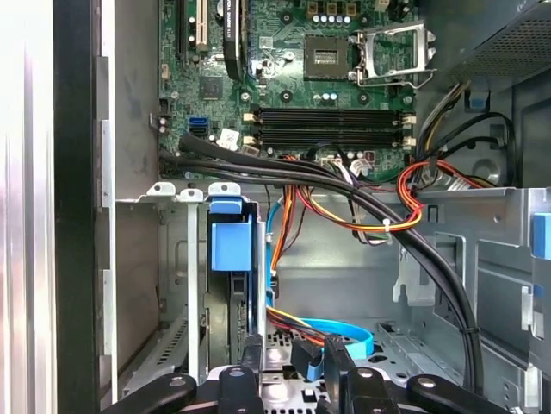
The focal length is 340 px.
Find the distance between pixel (x=279, y=279) and the camera.
=> around 34.3 cm
Which of pixel (x=90, y=210) and pixel (x=178, y=395) is at the greater distance from the camera?
=> pixel (x=90, y=210)
distance from camera to pixel (x=444, y=366)?
=> around 26.6 cm
I'm checking: pixel (x=219, y=44) further than 76 cm from the camera? Return a boolean.
=> false
At what distance from the camera does pixel (x=272, y=310) appear?
=> around 24.2 cm
Straight-line distance, pixel (x=444, y=366) to pixel (x=90, y=210)?
=> around 27.5 cm
